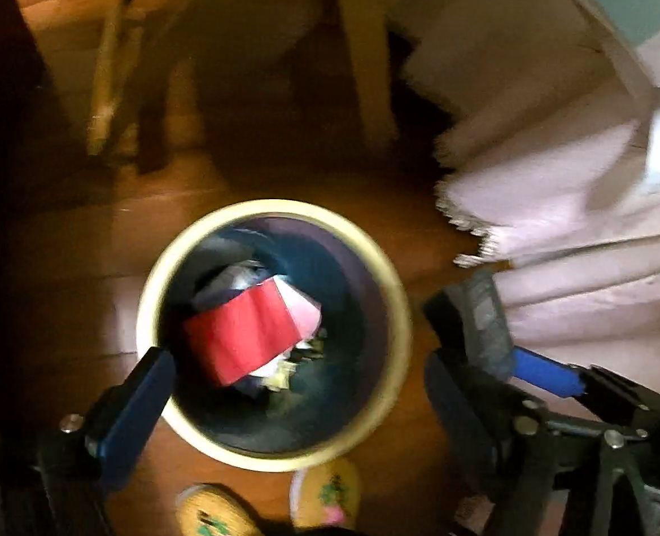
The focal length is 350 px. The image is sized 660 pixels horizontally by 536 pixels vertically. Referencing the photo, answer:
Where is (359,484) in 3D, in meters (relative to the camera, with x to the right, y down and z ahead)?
(0.060, 0.377, 0.524)

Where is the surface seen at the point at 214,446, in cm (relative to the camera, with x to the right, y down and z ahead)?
(-8.9, 14.3, 24.0)

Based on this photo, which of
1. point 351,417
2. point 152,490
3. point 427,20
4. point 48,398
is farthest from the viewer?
point 427,20

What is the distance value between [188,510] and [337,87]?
0.789 m

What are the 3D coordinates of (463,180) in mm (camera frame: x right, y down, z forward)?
(218, -139, 522)

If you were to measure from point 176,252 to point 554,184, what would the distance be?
0.457 meters

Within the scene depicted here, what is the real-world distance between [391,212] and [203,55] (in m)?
0.464

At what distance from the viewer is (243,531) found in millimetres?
400

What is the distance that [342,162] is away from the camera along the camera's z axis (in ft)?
1.964

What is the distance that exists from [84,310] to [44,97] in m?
0.404

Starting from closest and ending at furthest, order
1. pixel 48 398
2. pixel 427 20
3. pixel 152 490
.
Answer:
pixel 48 398, pixel 152 490, pixel 427 20

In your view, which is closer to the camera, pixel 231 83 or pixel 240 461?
pixel 240 461

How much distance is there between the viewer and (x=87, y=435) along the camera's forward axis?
62 millimetres

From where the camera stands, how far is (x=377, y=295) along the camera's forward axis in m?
0.339

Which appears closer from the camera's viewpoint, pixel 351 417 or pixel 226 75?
pixel 351 417

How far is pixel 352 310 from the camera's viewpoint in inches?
15.41

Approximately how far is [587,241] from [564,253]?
0.072m

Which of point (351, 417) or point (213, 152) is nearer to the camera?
point (351, 417)

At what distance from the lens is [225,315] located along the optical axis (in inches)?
13.54

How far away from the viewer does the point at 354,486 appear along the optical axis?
1.594 ft

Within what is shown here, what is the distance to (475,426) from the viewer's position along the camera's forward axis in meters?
0.075

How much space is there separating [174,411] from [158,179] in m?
0.380

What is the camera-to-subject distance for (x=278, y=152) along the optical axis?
55.9 centimetres
